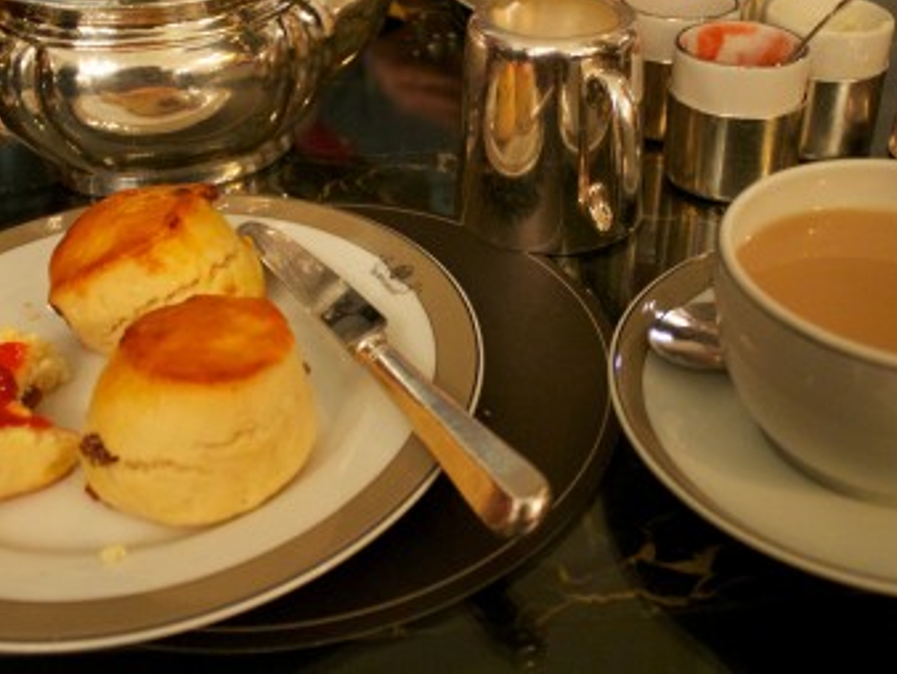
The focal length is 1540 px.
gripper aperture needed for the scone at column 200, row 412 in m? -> ~0.061 m
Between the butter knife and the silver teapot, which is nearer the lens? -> the butter knife
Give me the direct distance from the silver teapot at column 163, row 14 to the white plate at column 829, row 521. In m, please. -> ~0.310 m
